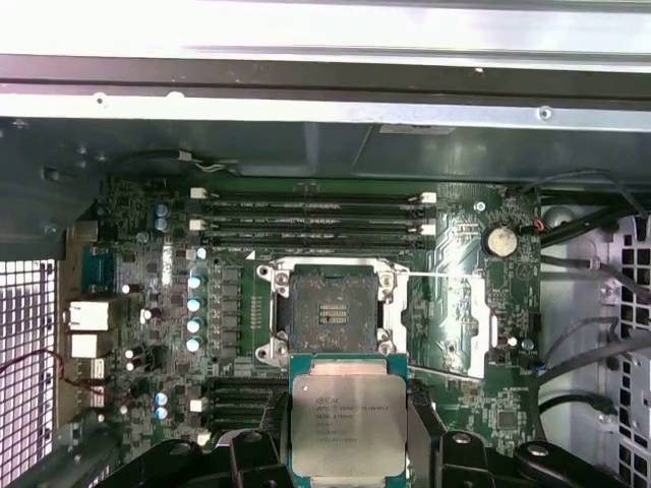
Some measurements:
The depth of the open socket near column 331, row 310 is 27 cm.
From the camera's viewpoint, the farther of the point at column 28, row 404 and the cpu near column 348, row 425 is the point at column 28, row 404.
The point at column 28, row 404 and the open socket near column 331, row 310 sit about 18 cm from each other.
